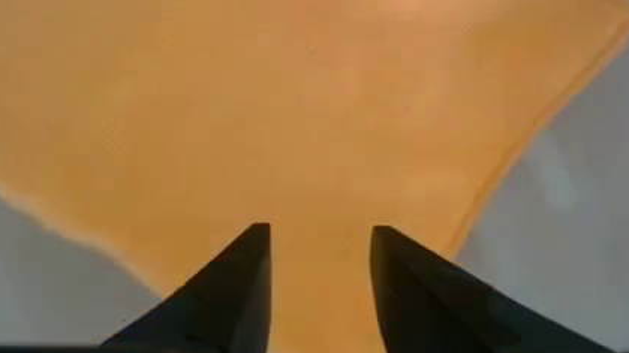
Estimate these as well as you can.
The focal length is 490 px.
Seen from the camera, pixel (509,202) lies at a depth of 0.201 meters.
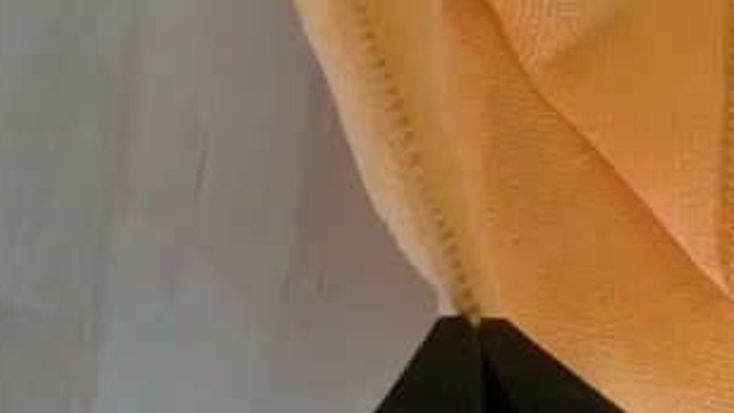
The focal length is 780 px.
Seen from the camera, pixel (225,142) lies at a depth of 0.202 meters.
